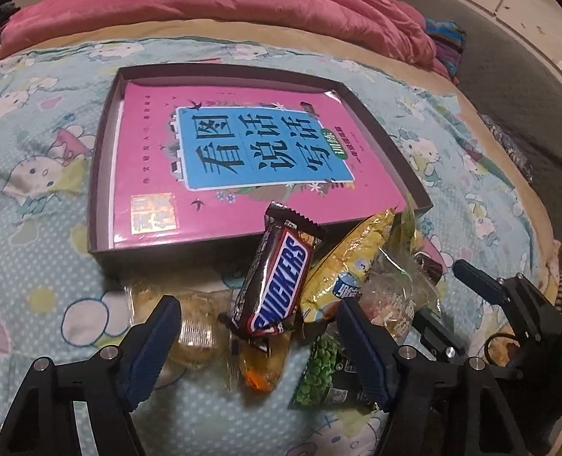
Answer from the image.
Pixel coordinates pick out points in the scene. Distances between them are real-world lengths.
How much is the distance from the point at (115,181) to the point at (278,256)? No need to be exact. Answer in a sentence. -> Measured point to point, the point at (115,181) and the point at (278,256) are 142 millimetres apart.
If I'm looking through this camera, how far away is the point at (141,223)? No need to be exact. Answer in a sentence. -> The range from the camera to the point at (141,223) is 162 millimetres.
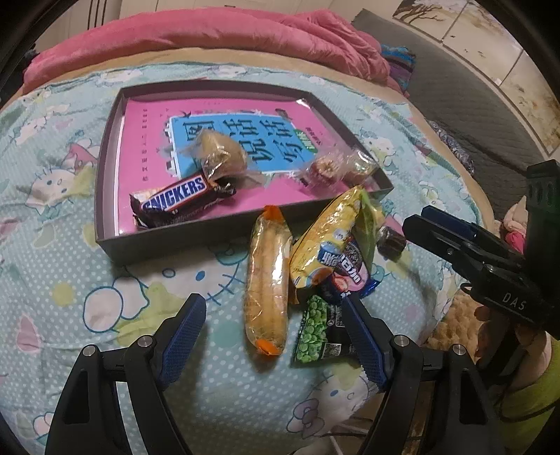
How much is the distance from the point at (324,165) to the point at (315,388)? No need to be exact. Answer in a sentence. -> Measured point to point, the point at (324,165) and the point at (315,388) are 203 millimetres apart.
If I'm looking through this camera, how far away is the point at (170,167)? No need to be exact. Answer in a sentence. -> The range from the camera to the point at (170,167) is 175 millimetres.
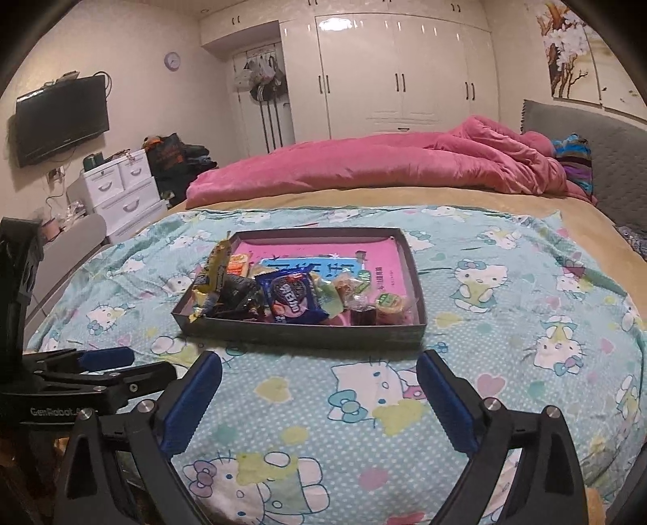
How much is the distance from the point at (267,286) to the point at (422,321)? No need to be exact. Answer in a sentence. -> Measured point to point, the point at (267,286) and the point at (422,321) are 177 millimetres apart.
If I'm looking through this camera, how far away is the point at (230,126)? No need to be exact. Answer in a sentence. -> The range from the camera to the point at (230,126) is 2735 millimetres.
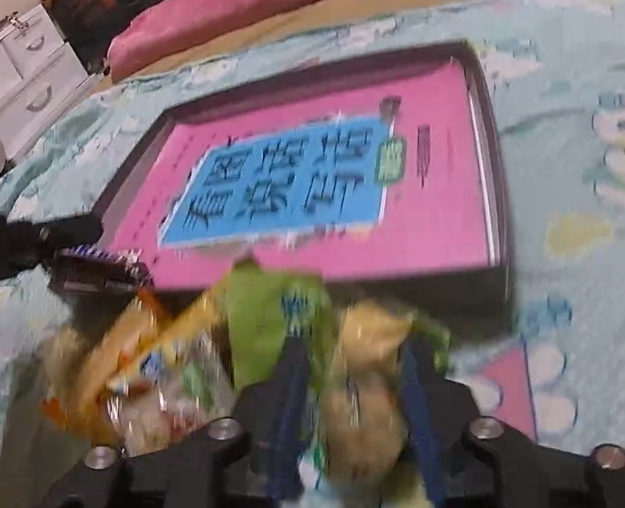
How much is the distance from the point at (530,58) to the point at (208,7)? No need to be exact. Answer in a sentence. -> Measured point to point, the point at (530,58) and the point at (208,7) are 562 millimetres apart.
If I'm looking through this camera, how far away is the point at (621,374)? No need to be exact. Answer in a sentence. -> The range from the camera to the point at (621,374) is 125 millimetres.
